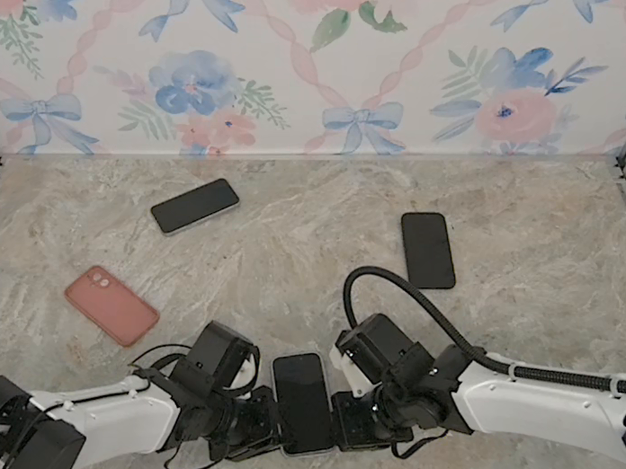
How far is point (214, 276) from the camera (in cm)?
107.6
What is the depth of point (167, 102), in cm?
117.6
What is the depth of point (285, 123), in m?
1.215
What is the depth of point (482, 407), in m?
0.619
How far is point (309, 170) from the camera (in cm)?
122.3
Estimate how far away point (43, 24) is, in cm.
105.9
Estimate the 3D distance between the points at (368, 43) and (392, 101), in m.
0.136
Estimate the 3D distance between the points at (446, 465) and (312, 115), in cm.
62.3
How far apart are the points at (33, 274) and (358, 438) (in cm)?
58.6
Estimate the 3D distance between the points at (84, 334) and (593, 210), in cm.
87.4
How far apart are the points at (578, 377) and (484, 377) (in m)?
0.089
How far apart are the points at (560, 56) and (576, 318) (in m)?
0.429
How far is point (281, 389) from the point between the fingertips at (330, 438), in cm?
10.0
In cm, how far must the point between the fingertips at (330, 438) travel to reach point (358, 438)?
10.6
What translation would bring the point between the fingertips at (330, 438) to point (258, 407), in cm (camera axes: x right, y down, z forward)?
-9.4, -6.0, -6.7
